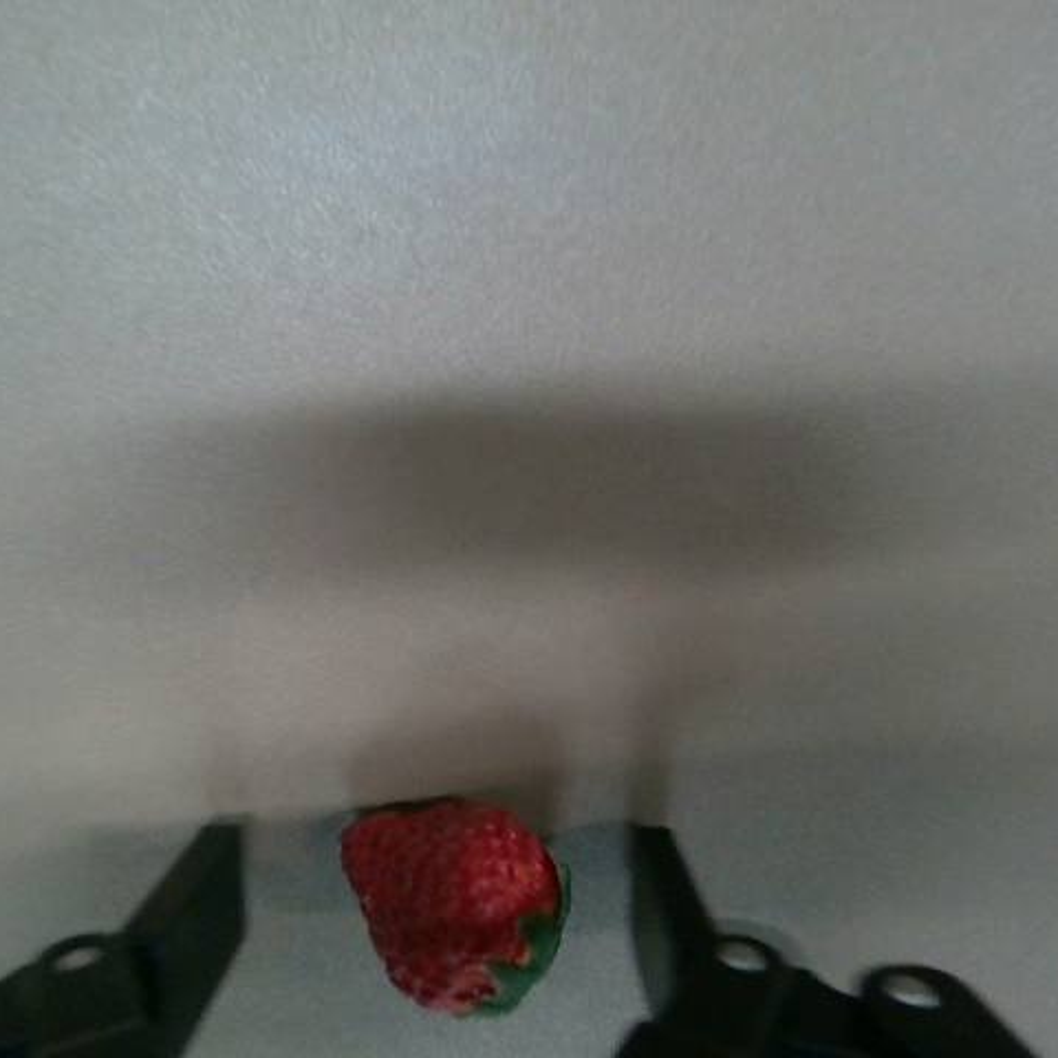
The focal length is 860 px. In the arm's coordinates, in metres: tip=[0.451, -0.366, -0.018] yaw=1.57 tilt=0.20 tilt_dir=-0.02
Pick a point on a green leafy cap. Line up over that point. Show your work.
Green leafy cap: at (523, 977)
Where the gripper would land: (436, 861)
Error right in the picture ≈ 0.015 m
Error up in the picture ≈ 0.006 m, after correcting for the viewing angle (in raw pixels, the point is below the landing spot)
Picture right, in the arm's axes = (cos(yaw), sin(yaw)) = (cos(1.57), sin(1.57)) = (0.001, 1.000)
Picture up, in the arm's axes = (-sin(yaw), cos(yaw)) = (-1.000, 0.001)
Move = error right × picture right + error up × picture up = 0.015 × (0.001, 1.000) + 0.006 × (-1.000, 0.001) = (-0.006, 0.015) m
Target = tip + move = (0.451, -0.366) + (-0.006, 0.015) = (0.445, -0.351) m
Distance to move = √((-0.006)² + 0.015²) = 0.016 m
Already lined up (within 0.02 m)? 0.016 < 0.02, so yes
